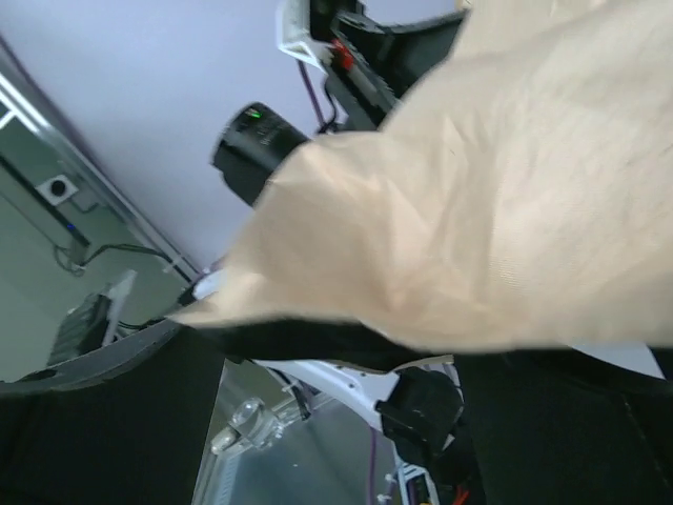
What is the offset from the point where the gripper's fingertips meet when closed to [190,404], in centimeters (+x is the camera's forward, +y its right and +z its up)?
(-3.8, -4.0, -2.4)

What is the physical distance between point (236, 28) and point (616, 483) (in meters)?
0.638

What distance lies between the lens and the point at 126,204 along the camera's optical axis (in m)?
0.664

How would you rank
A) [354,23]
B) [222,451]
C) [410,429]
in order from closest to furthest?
[354,23] → [410,429] → [222,451]

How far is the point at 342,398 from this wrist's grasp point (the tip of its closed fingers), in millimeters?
370

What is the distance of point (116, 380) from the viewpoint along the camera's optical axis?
0.249 ft

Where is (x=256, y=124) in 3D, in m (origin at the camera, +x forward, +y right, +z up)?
(0.281, -0.058, 0.089)

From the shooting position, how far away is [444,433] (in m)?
0.428

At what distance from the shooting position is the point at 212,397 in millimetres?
131

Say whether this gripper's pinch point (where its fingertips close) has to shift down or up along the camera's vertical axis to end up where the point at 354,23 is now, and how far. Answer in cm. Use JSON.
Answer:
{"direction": "up", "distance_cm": 14.4}

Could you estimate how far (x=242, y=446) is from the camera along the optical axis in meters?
0.831

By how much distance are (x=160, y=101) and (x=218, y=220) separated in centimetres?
19.9

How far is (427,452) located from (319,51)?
38.9 cm

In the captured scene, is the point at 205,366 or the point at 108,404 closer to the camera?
the point at 108,404

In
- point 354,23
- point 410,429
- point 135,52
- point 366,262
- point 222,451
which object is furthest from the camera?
point 222,451

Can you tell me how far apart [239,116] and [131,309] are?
58.8 cm

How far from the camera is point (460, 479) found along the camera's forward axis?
1.522ft

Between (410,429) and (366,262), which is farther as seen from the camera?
(410,429)

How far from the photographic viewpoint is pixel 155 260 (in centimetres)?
69.7

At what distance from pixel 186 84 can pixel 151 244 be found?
26.4 centimetres

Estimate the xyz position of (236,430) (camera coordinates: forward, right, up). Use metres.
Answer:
(0.837, -0.215, -0.359)

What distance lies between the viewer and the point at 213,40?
0.570 metres

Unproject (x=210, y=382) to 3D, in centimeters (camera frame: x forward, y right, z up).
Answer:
(12.8, -4.1, -4.0)

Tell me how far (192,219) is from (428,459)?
508 mm

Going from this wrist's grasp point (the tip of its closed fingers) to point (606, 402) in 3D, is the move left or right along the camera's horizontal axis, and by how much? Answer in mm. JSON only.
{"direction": "right", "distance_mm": 41}

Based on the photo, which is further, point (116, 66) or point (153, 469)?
point (116, 66)

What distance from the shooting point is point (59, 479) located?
0.064 metres
